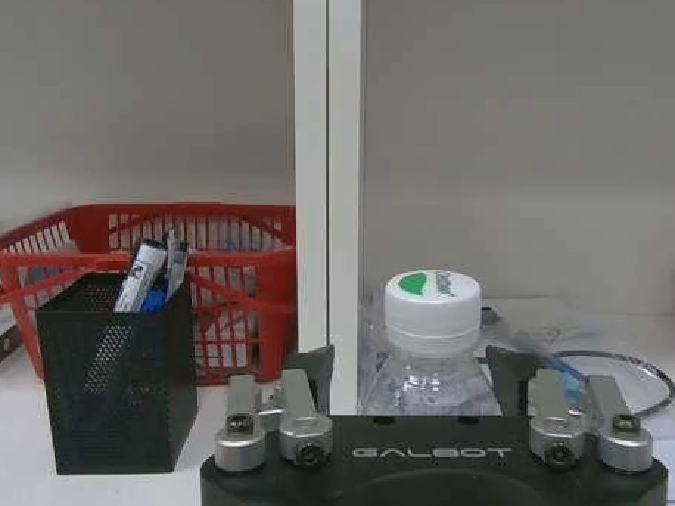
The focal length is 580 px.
Operator: Ranking the surface at x=663, y=80 and the surface at x=117, y=288 by distance from the camera, which comes out farther?
Robot: The surface at x=663, y=80.
Operator: Let me check the distance from the surface at x=560, y=80 to the surface at x=358, y=257.
Robot: Around 321 mm.
Operator: Of the surface at x=358, y=257 and the surface at x=560, y=80, which is a longer way from the camera?
Robot: The surface at x=560, y=80.
Operator: The surface at x=189, y=403: more than 200 mm from the lens or not?
Robot: Yes.
Operator: The surface at x=650, y=199 and the surface at x=134, y=419: which one is nearer to the camera?
Robot: The surface at x=134, y=419.
Operator: How far from the surface at x=117, y=288 is the surface at x=650, y=199?
Robot: Around 510 mm.
Operator: how far is the surface at x=134, y=419 from the surface at x=189, y=403 in real life
Robot: Around 61 mm.
